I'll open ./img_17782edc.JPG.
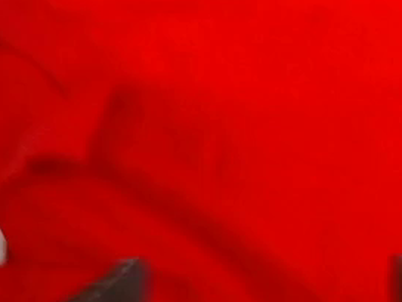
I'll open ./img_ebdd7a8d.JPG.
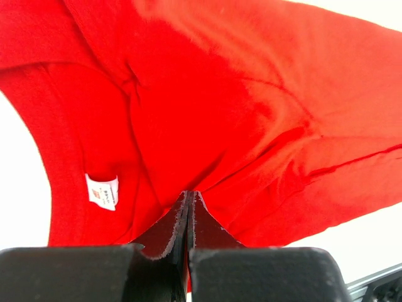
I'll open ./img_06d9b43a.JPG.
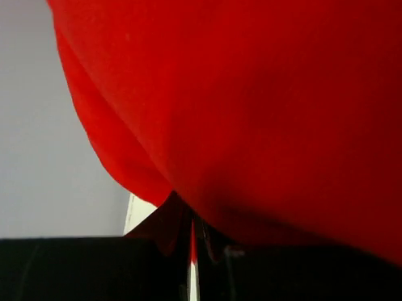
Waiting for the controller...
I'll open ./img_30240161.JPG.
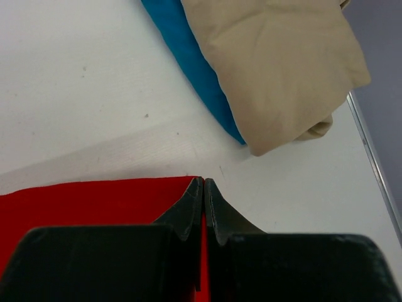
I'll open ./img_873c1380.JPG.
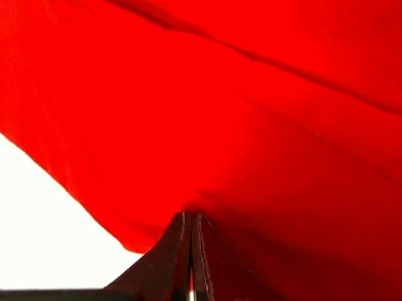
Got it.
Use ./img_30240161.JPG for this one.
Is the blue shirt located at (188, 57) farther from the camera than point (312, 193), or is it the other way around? point (312, 193)
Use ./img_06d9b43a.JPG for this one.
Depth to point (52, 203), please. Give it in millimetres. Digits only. 520
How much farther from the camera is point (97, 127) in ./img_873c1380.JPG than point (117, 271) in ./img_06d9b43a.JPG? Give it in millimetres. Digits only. 137
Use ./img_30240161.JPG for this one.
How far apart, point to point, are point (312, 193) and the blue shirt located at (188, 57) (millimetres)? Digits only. 238
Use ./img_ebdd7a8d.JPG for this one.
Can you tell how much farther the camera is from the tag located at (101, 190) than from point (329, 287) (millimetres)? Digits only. 139
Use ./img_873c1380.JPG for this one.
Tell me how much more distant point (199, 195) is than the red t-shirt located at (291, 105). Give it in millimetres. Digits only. 29
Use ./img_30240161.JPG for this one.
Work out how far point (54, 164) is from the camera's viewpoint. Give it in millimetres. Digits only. 252
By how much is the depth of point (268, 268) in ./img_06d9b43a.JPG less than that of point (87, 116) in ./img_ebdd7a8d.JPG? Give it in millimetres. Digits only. 127
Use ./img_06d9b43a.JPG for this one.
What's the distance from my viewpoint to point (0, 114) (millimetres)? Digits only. 370
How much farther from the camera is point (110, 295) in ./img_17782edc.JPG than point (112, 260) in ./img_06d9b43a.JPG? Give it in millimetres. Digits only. 101
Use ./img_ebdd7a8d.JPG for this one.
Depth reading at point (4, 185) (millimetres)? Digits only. 157
